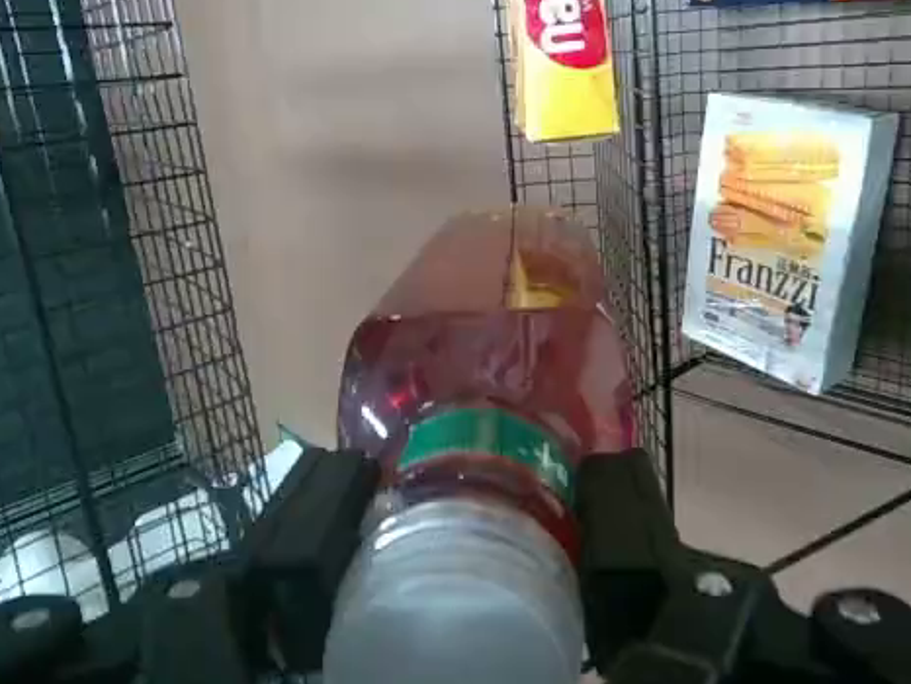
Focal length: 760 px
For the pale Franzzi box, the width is 10.2 centimeters.
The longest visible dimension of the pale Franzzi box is 15.8 centimeters.
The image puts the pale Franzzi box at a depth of 41.4 centimeters.
